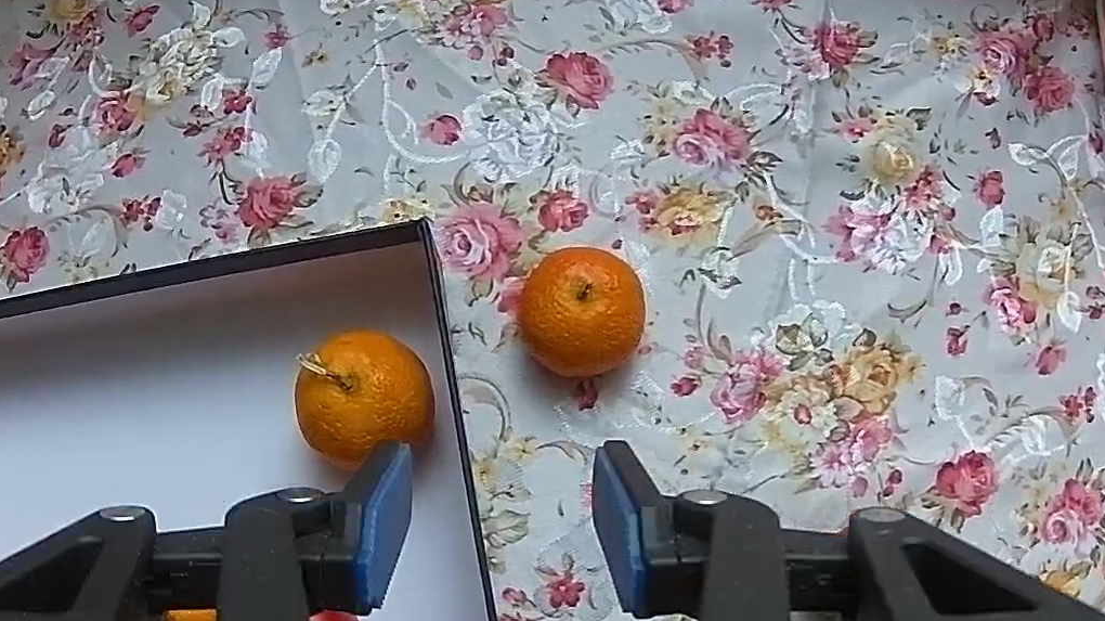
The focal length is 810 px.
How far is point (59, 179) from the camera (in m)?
0.31
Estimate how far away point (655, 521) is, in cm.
10.5
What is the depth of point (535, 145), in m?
0.30
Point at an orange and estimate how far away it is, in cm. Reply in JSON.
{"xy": [582, 300], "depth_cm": 24.5}
